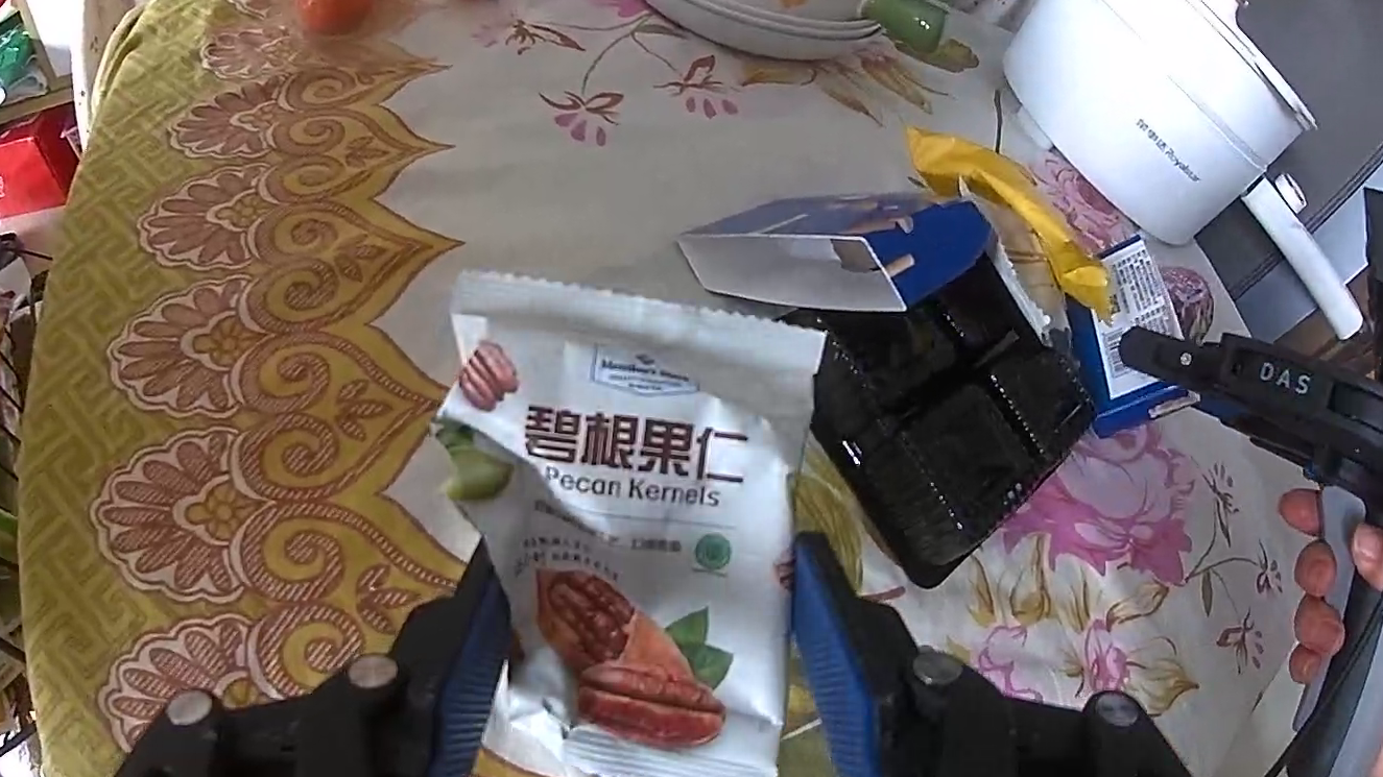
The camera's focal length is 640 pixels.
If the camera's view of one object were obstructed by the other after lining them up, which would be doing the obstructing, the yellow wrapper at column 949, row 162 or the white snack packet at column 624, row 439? The white snack packet.
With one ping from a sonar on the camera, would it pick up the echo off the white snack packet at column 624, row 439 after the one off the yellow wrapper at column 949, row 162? No.
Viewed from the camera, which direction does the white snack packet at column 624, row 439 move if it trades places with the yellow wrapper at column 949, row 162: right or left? Right.
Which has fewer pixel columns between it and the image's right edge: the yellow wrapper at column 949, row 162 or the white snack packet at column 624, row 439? The yellow wrapper.
